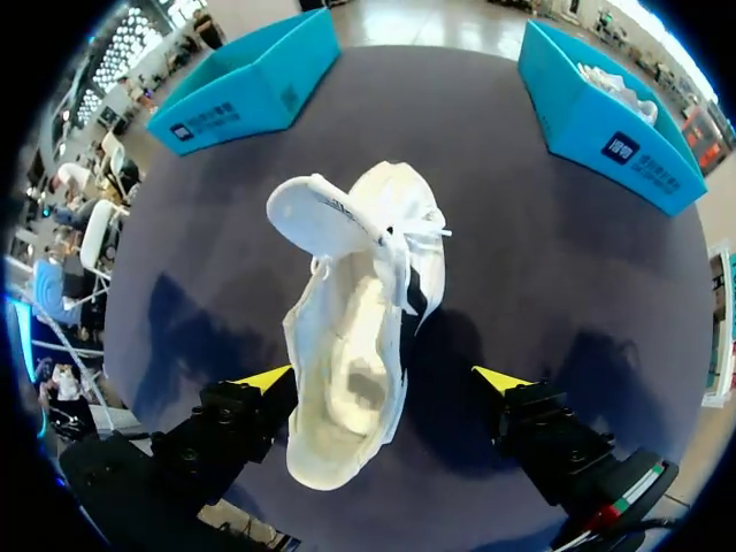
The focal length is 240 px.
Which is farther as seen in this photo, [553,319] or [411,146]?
[411,146]

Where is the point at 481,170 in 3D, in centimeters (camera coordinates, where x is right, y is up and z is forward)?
(12.2, 14.0, 26.2)

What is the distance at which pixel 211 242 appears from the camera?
0.966 feet

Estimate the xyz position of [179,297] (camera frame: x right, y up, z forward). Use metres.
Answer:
(-0.327, -0.023, 0.286)

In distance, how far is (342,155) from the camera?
29.0 cm

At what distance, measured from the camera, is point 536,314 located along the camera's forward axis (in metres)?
0.22

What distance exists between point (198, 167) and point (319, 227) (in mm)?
468

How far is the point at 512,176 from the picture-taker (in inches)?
10.08

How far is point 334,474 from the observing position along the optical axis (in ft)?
0.36

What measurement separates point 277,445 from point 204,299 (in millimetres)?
223

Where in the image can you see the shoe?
(355, 344)

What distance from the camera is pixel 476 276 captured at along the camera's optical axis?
23.9cm

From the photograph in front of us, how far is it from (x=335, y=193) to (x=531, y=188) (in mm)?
277

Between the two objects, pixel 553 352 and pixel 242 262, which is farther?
pixel 242 262

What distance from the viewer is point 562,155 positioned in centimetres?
24.9

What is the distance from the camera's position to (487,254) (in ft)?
0.79

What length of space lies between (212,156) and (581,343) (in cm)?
66.5
